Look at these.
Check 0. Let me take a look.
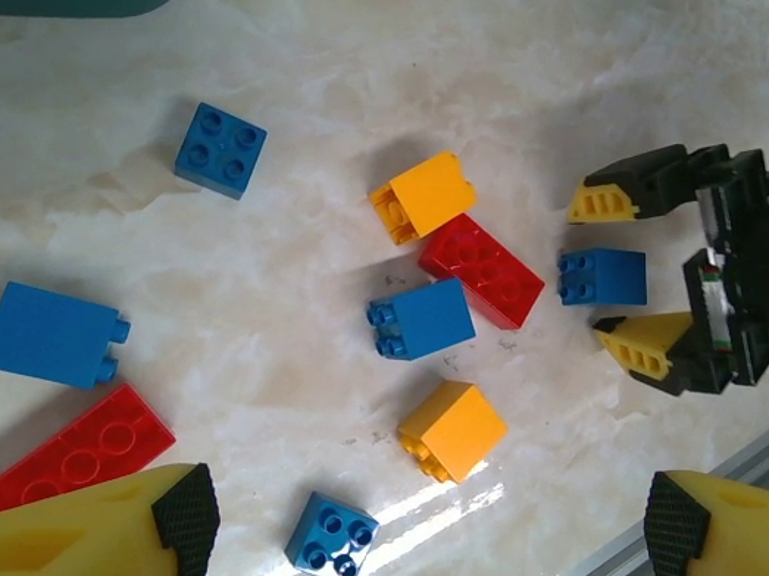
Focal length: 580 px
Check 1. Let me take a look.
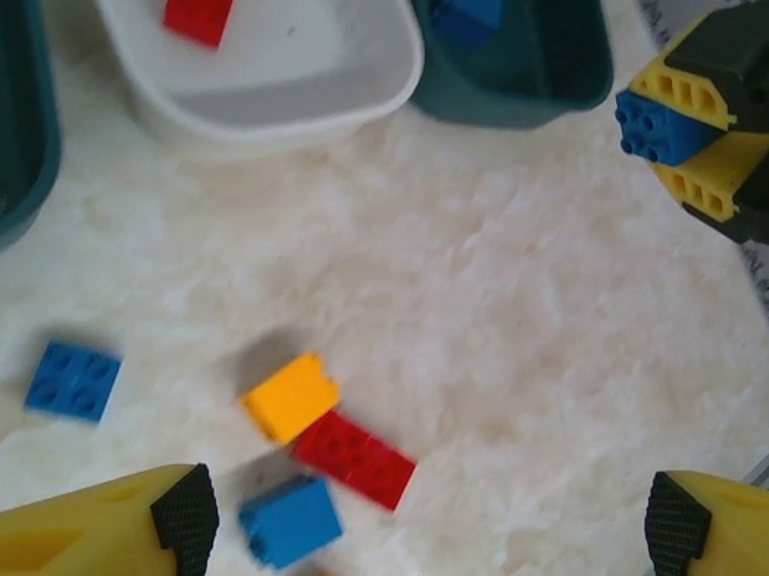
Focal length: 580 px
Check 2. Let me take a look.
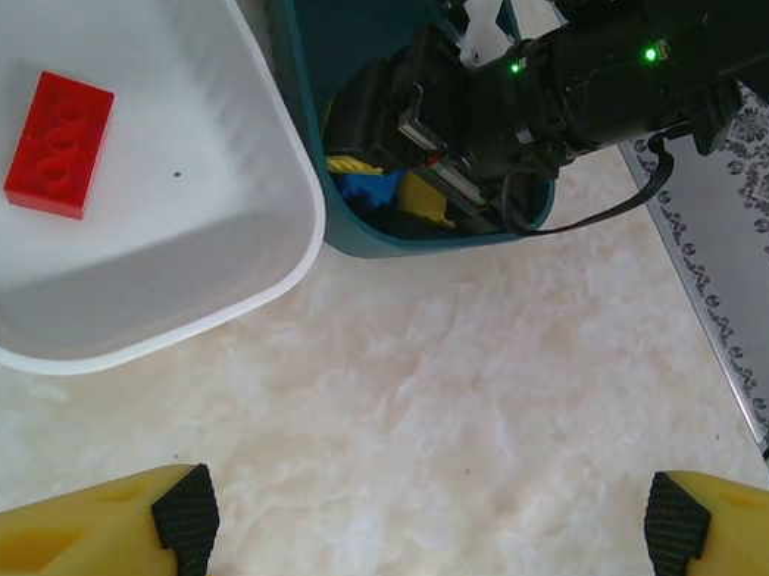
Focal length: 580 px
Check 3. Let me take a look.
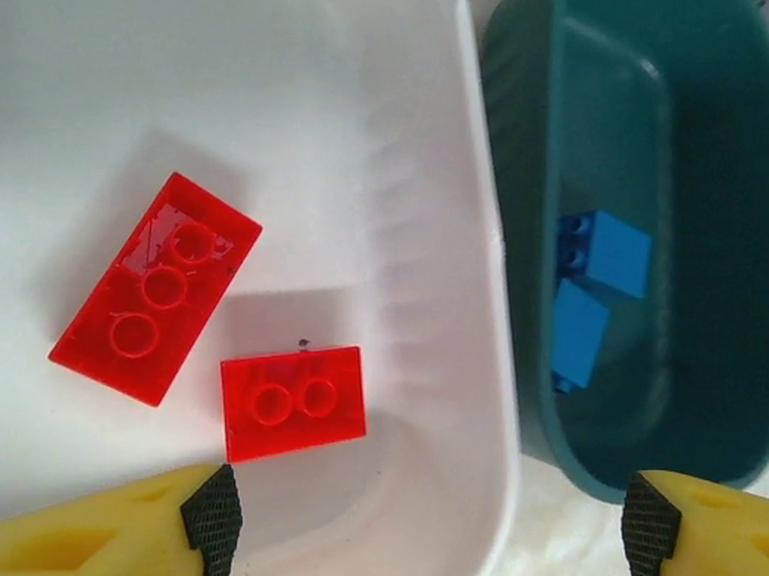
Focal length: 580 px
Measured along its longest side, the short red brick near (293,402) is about 2in.
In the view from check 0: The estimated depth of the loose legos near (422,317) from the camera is 11in.
